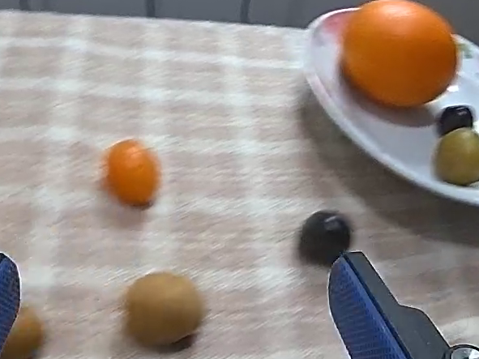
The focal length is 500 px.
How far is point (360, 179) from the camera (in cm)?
25.2
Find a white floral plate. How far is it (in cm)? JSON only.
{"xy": [402, 138], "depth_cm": 27.4}
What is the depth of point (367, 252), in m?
0.217
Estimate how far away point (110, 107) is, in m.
0.265
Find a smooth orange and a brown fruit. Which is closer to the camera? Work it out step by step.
Smooth orange: pixel (397, 47), depth ≈ 25.5 cm
Brown fruit: pixel (164, 303), depth ≈ 16.3 cm
Comparison: 16.3 < 25.5
Closer: brown fruit
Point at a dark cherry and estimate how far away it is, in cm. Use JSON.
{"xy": [326, 233], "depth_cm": 20.1}
